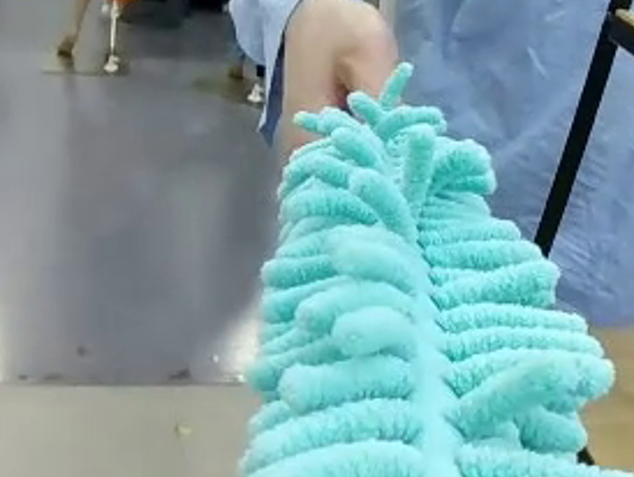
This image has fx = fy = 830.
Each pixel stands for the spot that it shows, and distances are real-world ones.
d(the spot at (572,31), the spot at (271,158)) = 2.33 metres
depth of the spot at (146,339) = 1.96 metres
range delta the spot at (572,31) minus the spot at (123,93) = -2.64 metres
